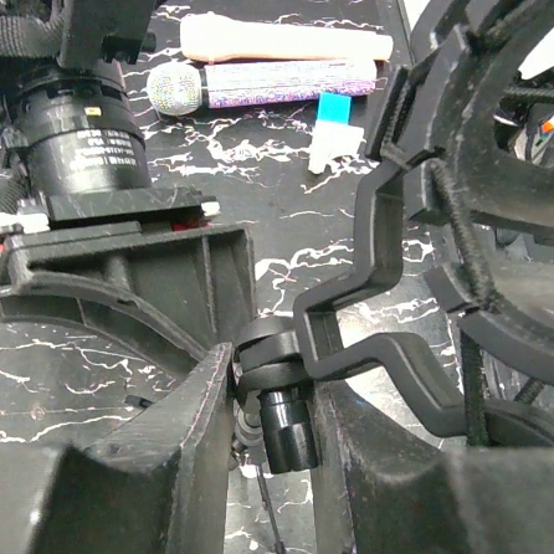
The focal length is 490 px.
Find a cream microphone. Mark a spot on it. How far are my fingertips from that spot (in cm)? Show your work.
Where the fingertips would meet: at (270, 361), depth ~ 14.9 cm
Cream microphone: at (213, 37), depth ~ 51.0 cm
Forward = object depth - fingertip depth = 51.0 - 14.9 = 36.1 cm
Right of the fingertips ~ -6.5 cm
Down from the fingertips ~ -29.7 cm
Straight-line distance = sqrt(forward**2 + right**2 + down**2) = sqrt(36.1**2 + (-6.5)**2 + (-29.7)**2) = 47.2 cm
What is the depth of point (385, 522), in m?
0.053
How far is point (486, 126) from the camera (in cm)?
8.9
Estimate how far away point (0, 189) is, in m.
0.465
